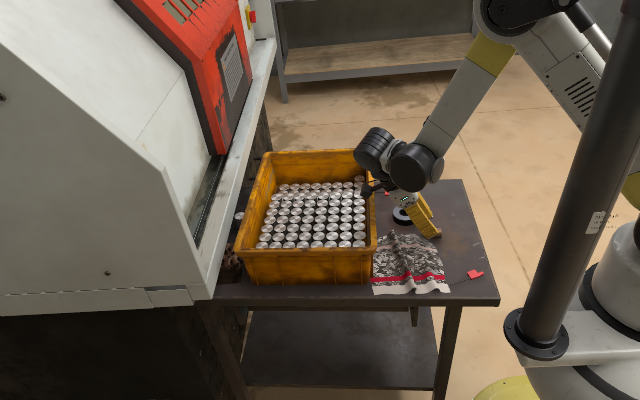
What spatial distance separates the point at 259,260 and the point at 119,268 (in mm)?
279

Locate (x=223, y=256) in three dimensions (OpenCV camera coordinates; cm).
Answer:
(-24.1, 14.1, 104.7)

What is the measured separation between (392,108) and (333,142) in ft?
1.998

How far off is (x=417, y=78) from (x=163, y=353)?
3001 mm

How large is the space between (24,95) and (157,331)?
61.5 centimetres

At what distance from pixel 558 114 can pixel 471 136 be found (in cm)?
65.2

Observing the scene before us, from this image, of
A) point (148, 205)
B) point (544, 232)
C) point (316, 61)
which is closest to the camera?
point (148, 205)

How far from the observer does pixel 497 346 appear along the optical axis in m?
1.524

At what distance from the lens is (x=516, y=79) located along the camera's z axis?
3255mm

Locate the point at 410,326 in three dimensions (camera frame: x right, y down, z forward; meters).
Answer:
(0.296, 0.414, 1.371)

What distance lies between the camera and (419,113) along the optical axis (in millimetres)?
2965

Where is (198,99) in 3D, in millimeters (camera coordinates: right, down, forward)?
(-334, -276, 1149)

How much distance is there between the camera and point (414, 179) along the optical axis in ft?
2.603

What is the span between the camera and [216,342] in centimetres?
108.5

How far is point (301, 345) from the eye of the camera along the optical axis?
1.352m

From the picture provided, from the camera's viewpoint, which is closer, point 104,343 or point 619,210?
point 104,343

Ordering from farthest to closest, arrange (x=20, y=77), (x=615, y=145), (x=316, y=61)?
(x=316, y=61) → (x=20, y=77) → (x=615, y=145)

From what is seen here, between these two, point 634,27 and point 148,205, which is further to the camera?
point 148,205

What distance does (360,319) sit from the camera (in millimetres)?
1409

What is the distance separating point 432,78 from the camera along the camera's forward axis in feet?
11.192

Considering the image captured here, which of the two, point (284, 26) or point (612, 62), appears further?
point (284, 26)

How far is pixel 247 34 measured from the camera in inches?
76.57

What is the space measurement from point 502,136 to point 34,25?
8.226 ft
